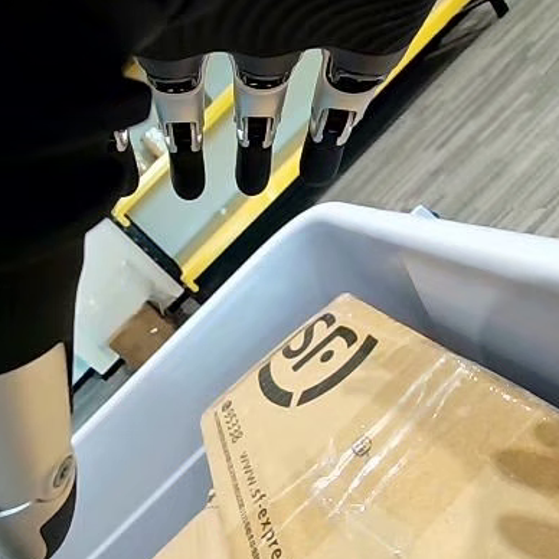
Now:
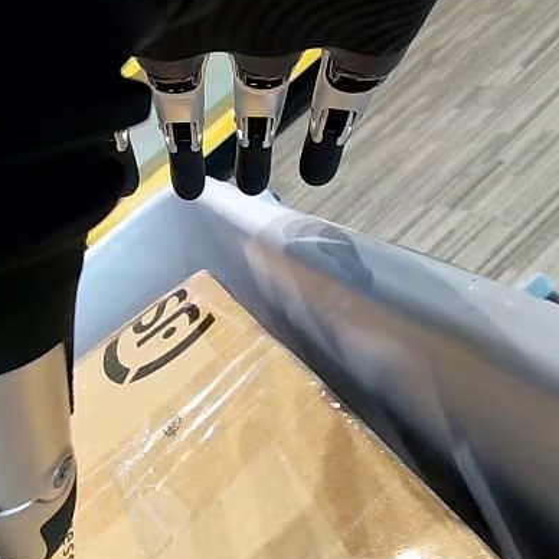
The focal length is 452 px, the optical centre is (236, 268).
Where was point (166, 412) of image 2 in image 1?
[351, 433]
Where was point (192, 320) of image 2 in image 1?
[350, 343]
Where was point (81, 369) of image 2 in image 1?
[236, 394]
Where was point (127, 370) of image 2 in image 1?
[290, 394]
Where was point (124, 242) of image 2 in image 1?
[262, 272]
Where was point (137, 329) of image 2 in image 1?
[288, 354]
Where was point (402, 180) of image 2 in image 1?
[512, 185]
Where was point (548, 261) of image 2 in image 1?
out of view
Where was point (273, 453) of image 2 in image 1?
[497, 470]
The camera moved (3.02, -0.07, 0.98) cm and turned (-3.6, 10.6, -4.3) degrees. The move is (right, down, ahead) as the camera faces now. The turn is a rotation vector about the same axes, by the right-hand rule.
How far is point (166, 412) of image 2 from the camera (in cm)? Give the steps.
Same point in image 1: (351, 433)
Lens distortion: small
Corrected for the turn = (351, 433) rotated by (3.6, -10.6, 4.3) degrees = (253, 402)
Parallax in x = 253 - 166 = 87 px
Pixels from centre = 253 - 236 = 17 px
Depth = (focal length * move right - pixels from centre * move ahead) / parallax = (452 * 3.02 - 17 * 0.98) / 87 = (1365.04 - 16.66) / 87 = 1348.38 / 87 = 15.5 cm
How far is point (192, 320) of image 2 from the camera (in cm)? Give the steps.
Same point in image 1: (350, 343)
Lens distortion: small
Corrected for the turn = (350, 343) rotated by (3.6, -10.6, 4.3) degrees = (259, 317)
Parallax in x = 259 - 192 = 67 px
Pixels from centre = 259 - 236 = 23 px
Depth = (focal length * move right - pixels from centre * move ahead) / parallax = (452 * 3.02 - 23 * 0.98) / 67 = (1365.04 - 22.54) / 67 = 1342.5 / 67 = 20.0 cm
